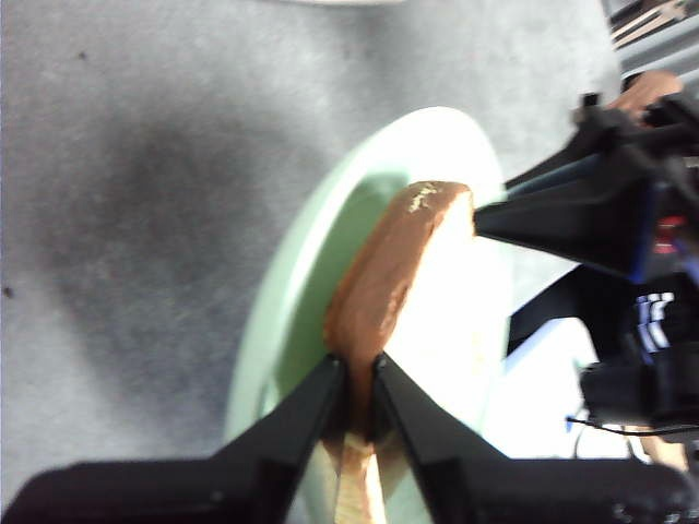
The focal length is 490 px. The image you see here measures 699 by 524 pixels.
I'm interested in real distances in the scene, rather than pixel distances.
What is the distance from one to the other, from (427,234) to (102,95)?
204mm

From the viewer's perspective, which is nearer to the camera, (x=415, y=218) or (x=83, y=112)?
(x=415, y=218)

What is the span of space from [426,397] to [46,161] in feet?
0.720

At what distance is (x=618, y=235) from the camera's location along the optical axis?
0.665 ft

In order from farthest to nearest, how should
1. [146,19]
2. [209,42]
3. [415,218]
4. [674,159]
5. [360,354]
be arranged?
[209,42]
[146,19]
[674,159]
[415,218]
[360,354]

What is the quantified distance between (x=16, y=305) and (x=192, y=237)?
0.086m

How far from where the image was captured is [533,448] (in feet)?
1.495

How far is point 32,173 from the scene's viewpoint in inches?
8.95

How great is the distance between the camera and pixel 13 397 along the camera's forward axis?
0.209 m

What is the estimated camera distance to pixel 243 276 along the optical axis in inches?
11.27

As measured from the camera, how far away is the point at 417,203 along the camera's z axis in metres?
0.151

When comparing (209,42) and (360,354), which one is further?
(209,42)

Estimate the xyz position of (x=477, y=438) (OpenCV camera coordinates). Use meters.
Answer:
(0.020, 0.030, 0.084)

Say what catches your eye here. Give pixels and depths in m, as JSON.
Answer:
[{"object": "brown crust", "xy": [383, 273], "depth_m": 0.128}]

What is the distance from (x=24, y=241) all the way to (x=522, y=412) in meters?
0.407

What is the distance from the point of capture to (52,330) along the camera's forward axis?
22.2 centimetres

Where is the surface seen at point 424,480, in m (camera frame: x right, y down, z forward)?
(0.010, 0.034, 0.077)

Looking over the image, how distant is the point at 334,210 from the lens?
0.503 ft
